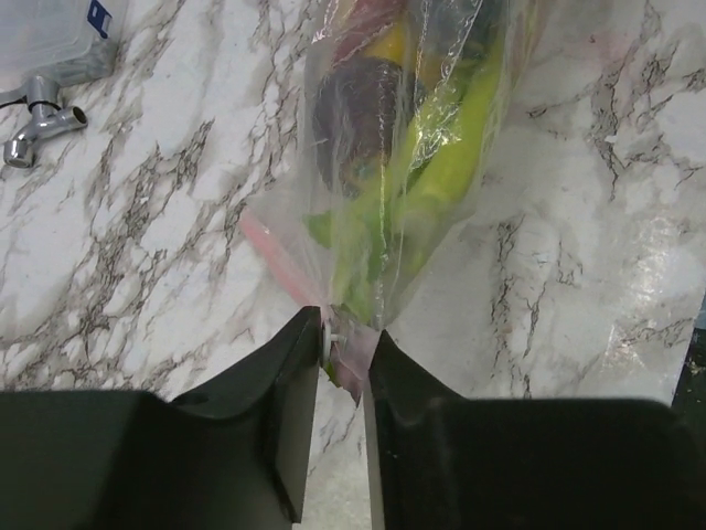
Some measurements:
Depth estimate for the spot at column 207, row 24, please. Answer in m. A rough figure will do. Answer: ~0.42 metres
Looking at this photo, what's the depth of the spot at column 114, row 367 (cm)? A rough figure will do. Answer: ~32 centimetres
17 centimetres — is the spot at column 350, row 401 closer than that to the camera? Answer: no
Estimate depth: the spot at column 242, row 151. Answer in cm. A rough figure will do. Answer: ~36 centimetres
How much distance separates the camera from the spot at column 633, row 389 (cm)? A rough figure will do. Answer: ~23 centimetres
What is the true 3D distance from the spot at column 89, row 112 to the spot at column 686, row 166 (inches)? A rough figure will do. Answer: ~20 inches
